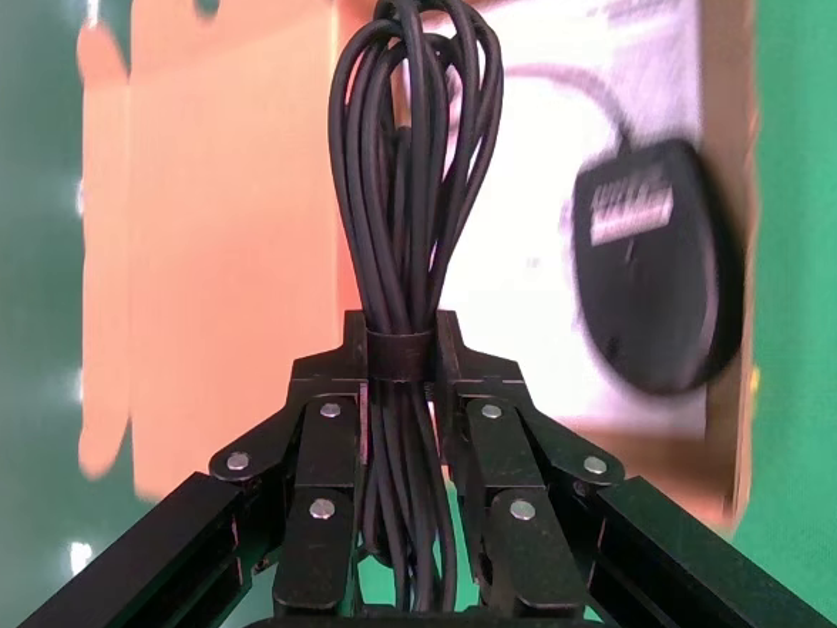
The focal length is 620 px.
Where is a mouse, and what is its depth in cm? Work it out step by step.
Pixel: (656, 262)
Endpoints: (650, 142), (667, 398)
Span in pixels = √((667 − 650)² + (398 − 142)²) = 257 px
Actual span ≈ 10.0 cm
Distance = focal length × actual span / span in pixels = 620 × 10.0 / 257 = 24.1 cm
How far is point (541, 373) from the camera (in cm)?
27.9
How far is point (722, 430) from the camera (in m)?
0.235
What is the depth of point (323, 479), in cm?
10.2
